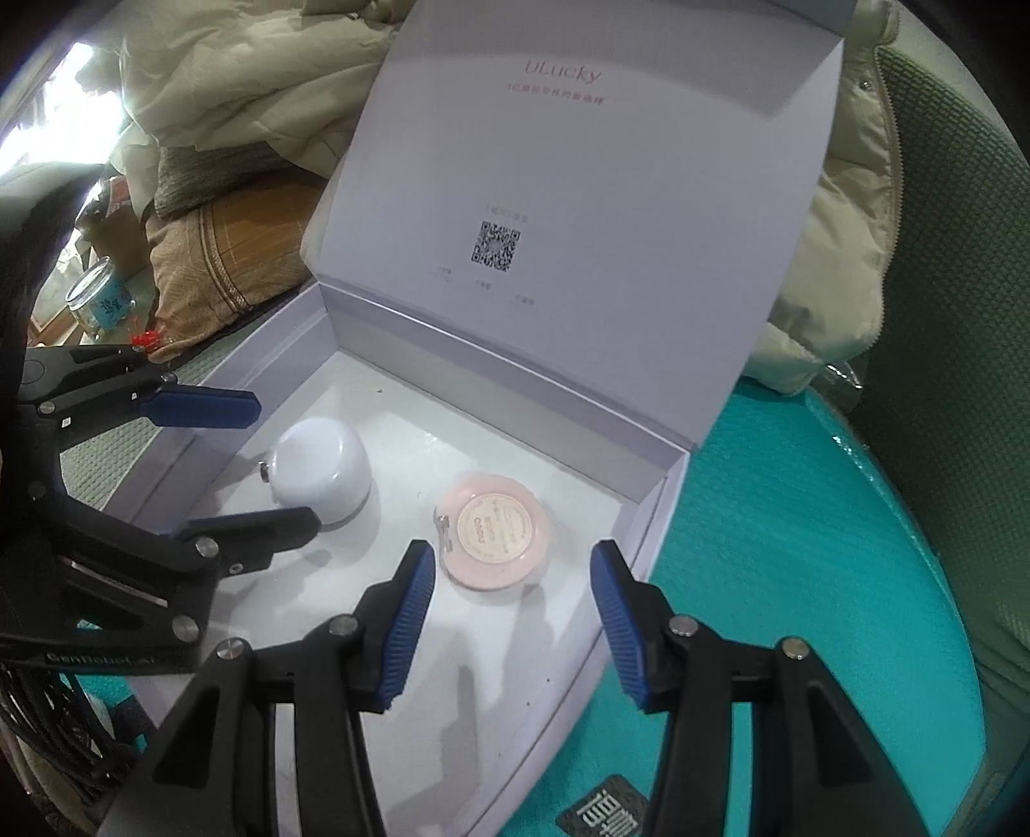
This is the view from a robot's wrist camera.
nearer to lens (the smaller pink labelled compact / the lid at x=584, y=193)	The lid
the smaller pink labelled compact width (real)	1.9in
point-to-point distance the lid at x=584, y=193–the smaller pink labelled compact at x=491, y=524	5.6in
